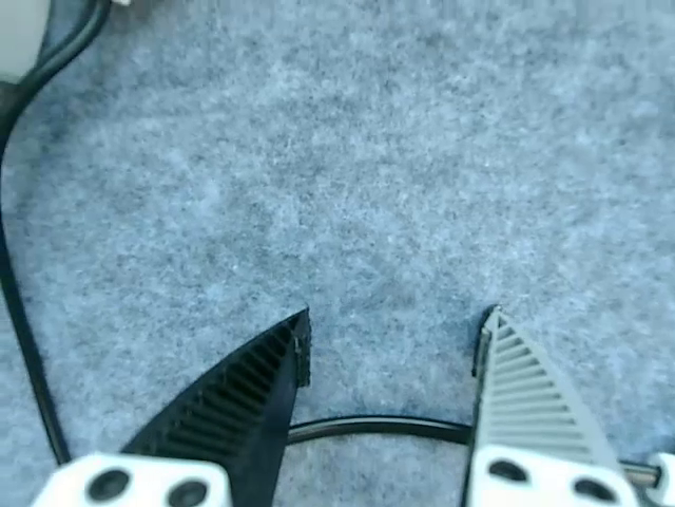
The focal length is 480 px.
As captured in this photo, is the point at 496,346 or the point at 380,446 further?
the point at 380,446

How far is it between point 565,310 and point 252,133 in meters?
0.104

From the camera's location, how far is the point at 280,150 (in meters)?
0.142

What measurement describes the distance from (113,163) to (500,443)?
13.1cm

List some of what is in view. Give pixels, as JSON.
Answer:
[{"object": "cord", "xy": [379, 426]}]

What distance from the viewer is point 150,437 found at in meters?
0.085

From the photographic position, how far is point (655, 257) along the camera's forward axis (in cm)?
13.3

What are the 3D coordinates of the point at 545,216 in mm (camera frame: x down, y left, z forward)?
(-11, -59, 133)

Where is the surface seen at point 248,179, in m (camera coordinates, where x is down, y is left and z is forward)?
(-0.023, 0.026, 0.144)

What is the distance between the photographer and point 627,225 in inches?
5.22

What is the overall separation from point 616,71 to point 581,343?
0.075 metres

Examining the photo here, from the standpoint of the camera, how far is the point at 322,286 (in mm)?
147

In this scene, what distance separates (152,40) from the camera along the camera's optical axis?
5.53 inches

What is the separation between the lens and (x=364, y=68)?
0.445ft

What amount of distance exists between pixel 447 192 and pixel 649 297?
2.49 inches

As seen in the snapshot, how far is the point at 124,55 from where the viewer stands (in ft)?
0.465

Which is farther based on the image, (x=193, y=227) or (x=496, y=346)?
(x=193, y=227)

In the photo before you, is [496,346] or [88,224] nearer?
[496,346]
